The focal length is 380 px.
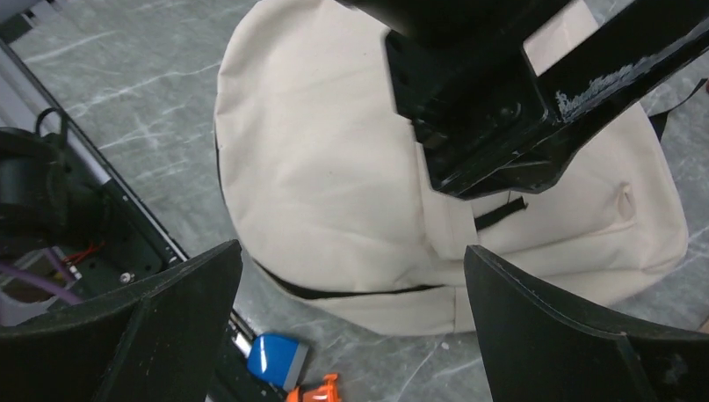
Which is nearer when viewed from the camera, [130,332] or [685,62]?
[130,332]

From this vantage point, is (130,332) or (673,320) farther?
(673,320)

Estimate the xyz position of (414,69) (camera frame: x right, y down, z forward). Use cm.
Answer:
(2.2, -4.9, 14.2)

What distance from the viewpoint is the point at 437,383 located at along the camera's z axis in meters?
0.384

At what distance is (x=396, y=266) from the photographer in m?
0.321

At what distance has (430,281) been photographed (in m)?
0.317

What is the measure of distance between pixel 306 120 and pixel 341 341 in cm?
22.4

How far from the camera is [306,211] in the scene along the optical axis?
326mm

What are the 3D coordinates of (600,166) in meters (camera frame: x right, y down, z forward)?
(0.210, -0.029, 0.317)

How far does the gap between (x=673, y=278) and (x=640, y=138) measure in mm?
189

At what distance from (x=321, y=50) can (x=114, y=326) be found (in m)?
0.307

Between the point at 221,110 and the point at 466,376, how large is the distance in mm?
346

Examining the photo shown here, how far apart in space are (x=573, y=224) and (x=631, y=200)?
2.31 inches

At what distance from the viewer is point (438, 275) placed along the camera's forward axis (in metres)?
0.315

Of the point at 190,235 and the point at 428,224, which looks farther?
the point at 190,235

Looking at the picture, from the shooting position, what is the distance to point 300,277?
310 mm

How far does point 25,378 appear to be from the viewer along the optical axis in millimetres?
58

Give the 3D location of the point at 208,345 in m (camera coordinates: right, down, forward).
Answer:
(-0.046, 0.045, 0.120)

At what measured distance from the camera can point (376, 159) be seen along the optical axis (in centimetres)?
32.2

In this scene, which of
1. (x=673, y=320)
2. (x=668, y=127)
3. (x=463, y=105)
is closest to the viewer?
(x=463, y=105)

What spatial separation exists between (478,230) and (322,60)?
0.647 ft

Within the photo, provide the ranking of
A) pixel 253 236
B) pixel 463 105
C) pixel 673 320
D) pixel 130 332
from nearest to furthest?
pixel 130 332 → pixel 463 105 → pixel 253 236 → pixel 673 320

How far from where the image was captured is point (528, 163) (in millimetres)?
160
